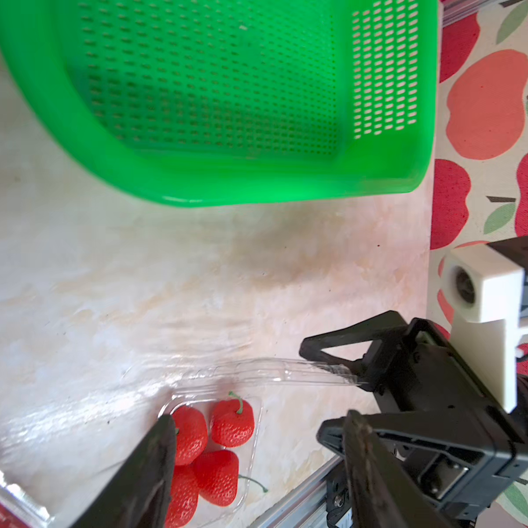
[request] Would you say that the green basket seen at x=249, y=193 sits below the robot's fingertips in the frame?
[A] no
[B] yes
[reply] A
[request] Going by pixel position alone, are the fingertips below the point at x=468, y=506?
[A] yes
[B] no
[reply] B
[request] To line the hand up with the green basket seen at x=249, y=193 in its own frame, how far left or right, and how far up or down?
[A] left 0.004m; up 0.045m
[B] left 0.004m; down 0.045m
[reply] A
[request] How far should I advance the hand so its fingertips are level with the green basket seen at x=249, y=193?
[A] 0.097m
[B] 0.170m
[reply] A
